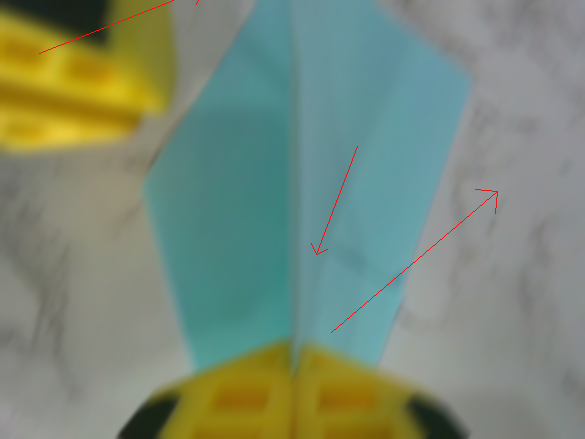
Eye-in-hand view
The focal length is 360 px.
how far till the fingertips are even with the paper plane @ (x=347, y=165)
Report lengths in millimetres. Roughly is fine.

62 mm

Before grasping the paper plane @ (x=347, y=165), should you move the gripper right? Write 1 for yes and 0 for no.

1

